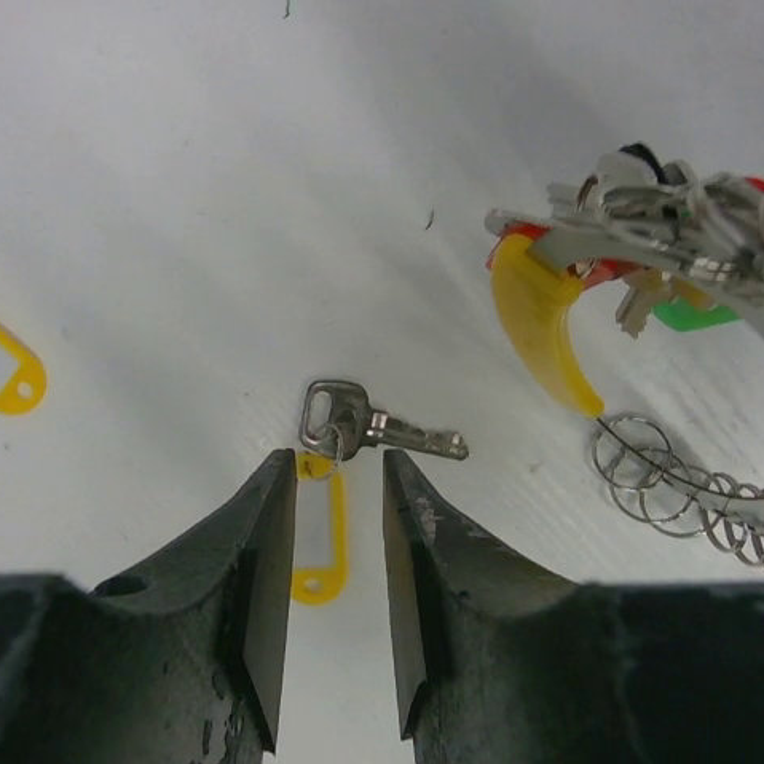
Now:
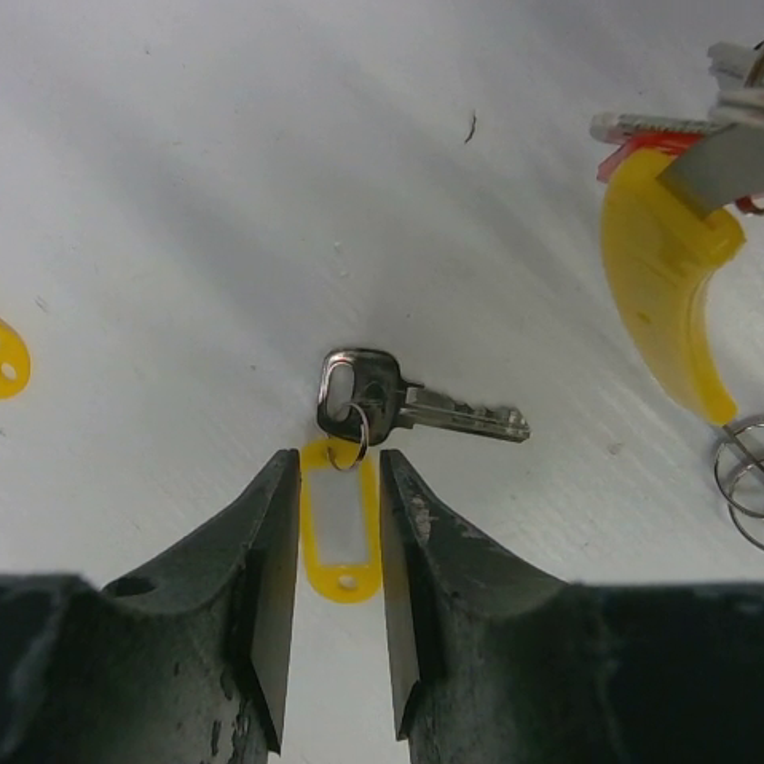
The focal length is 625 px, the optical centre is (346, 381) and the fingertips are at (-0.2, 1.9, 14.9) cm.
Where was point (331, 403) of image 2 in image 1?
[312, 424]
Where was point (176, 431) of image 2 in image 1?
[173, 448]
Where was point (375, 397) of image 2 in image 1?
[347, 421]
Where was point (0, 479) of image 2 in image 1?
out of view
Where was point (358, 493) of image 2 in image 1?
[328, 502]
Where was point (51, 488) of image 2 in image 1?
[48, 499]
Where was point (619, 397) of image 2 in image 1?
[535, 425]
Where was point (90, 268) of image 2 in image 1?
[112, 306]
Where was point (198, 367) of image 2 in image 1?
[198, 392]
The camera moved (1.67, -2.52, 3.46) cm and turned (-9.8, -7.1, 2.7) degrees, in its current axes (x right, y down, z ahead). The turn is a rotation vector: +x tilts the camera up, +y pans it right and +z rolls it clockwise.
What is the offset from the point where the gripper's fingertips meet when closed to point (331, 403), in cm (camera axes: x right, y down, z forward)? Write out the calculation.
Same point in image 1: (312, 424)
Lens distortion: small
Without the rotation = (312, 424) rotated by (9.8, 7.1, -2.7) degrees = (389, 316)
Parallax in y = 316 − 403 = -87 px
Pixels from centre = 316 − 381 = -65 px
Depth = (focal length × move down − pixels from centre × move ahead) / parallax = (625 × (-2.52) − (-65) × 3.46) / (-87) = (-1575 − (-224.9)) / (-87) = -1350.1 / (-87) = 15.5 cm
Right of the camera = (x − centre x) × depth / focal length = (331 − 346) × 15.5 / 625 = -0.4 cm
Down from the camera = (y − centre y) × depth / focal length = (403 − 381) × 15.5 / 625 = 0.5 cm
Offset = (right, down, depth) − fingertips = (-0.4, 0.5, 15.5) − (-0.2, 1.9, 14.9) = (-0.2, -1.4, 0.6) cm
Between the fingers? maybe
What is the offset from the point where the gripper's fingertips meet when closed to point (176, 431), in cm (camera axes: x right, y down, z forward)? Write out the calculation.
Same point in image 1: (173, 448)
Lens distortion: small
Without the rotation = (173, 448) rotated by (9.8, 7.1, -2.7) degrees = (255, 346)
Parallax in y = 346 − 431 = -85 px
Pixels from centre = 346 − 381 = -35 px
Depth = (focal length × move down − pixels from centre × move ahead) / parallax = (625 × (-2.52) − (-35) × 3.46) / (-85) = (-1575 − (-121.1)) / (-85) = -1453.9 / (-85) = 17.1 cm
Right of the camera = (x − centre x) × depth / focal length = (176 − 346) × 17.1 / 625 = -4.7 cm
Down from the camera = (y − centre y) × depth / focal length = (431 − 381) × 17.1 / 625 = 1.4 cm
Offset = (right, down, depth) − fingertips = (-4.7, 1.4, 17.1) − (-0.2, 1.9, 14.9) = (-4.5, -0.5, 2.2) cm
Between the fingers? no
